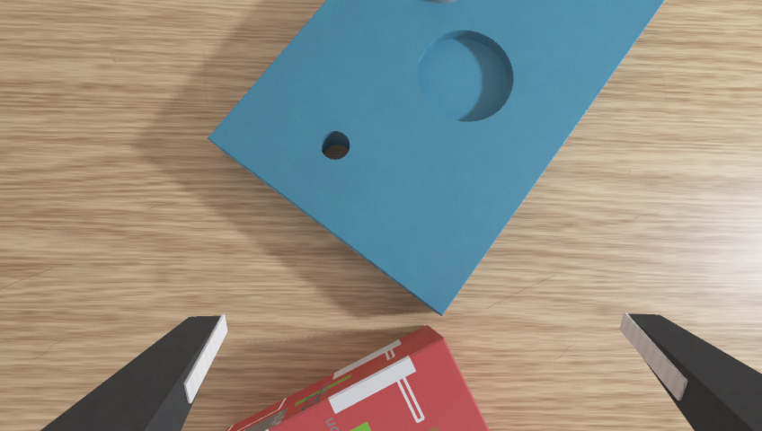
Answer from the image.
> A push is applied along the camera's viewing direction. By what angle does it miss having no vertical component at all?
82°
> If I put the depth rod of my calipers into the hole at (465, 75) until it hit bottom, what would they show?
7 mm
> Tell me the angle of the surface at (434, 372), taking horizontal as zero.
0°
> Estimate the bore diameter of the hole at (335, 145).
13 mm
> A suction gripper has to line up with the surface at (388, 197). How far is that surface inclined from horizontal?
0°
